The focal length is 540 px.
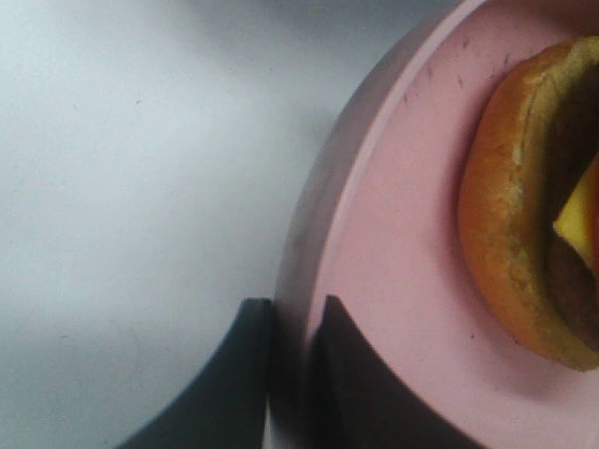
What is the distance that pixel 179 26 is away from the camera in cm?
23.5

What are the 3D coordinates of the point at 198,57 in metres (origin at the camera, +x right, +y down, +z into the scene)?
(-0.046, -0.076, 0.241)

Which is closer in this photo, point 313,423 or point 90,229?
point 313,423

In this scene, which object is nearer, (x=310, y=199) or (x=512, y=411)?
(x=310, y=199)

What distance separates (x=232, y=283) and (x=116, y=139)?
0.088 metres

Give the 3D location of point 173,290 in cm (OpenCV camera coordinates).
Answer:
(-5.8, 3.0, 24.8)

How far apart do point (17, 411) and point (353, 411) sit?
19.2cm

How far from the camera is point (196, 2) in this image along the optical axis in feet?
0.781

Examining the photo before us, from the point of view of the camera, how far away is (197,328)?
0.257 m

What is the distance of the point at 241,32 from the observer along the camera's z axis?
252 mm

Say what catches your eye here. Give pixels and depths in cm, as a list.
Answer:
- plate (395,240): 15.2 cm
- burger (530,250): 15.0 cm

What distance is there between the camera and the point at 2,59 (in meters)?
0.198

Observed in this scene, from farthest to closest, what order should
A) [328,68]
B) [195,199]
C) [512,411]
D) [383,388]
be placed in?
[328,68], [195,199], [512,411], [383,388]

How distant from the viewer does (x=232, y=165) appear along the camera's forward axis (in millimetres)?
257

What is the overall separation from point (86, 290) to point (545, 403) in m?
0.180

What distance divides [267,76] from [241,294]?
0.109 meters

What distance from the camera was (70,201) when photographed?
21.8cm

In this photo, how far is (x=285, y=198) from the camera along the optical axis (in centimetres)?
27.7
